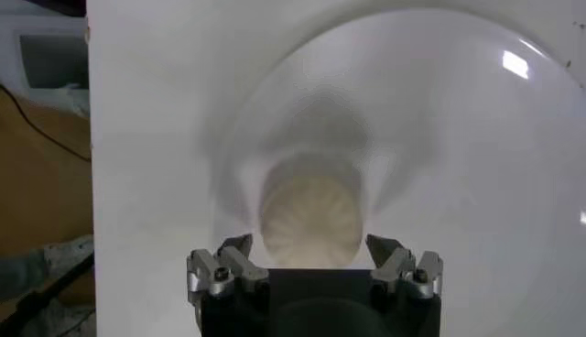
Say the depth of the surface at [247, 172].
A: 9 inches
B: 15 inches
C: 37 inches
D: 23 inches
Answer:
A
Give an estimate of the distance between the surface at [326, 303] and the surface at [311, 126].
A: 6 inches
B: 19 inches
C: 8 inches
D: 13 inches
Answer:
A
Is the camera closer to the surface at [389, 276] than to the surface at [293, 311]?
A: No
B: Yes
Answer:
A
